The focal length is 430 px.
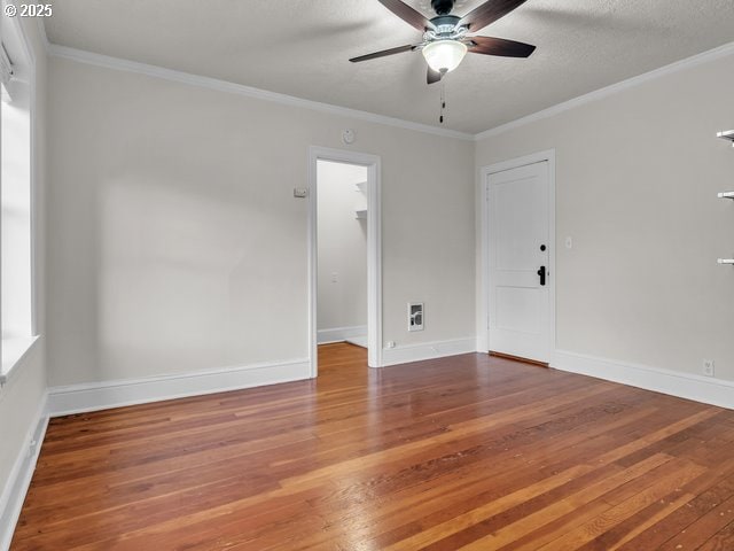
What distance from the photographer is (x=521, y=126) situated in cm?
472

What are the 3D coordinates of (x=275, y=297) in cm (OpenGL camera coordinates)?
(-85, -21, -397)

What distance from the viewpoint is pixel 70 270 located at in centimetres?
315

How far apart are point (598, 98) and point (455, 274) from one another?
229 cm

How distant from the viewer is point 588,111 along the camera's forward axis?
4.06 m

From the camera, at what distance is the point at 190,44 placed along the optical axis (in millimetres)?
3055

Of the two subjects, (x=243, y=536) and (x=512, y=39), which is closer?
(x=243, y=536)

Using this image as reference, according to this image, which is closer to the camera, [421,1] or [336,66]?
[421,1]

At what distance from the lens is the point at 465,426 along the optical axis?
2889 millimetres

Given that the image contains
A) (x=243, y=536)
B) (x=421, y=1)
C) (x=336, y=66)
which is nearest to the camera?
(x=243, y=536)

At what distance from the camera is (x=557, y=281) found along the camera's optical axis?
4.38 metres

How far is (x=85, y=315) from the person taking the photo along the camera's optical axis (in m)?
3.20

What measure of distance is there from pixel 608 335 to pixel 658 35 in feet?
7.98

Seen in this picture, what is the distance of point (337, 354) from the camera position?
5312 mm

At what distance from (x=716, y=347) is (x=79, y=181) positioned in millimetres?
4939

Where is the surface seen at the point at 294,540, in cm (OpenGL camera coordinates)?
(-29, -106, -172)

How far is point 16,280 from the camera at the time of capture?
239 centimetres

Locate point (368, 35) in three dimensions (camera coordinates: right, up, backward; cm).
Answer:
(1, 164, -292)

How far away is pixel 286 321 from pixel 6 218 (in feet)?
7.21

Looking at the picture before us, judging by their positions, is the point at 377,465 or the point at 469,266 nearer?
the point at 377,465

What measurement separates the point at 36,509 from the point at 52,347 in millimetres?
1493

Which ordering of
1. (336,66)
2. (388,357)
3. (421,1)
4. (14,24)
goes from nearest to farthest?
(14,24)
(421,1)
(336,66)
(388,357)

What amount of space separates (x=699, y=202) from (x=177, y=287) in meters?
4.19
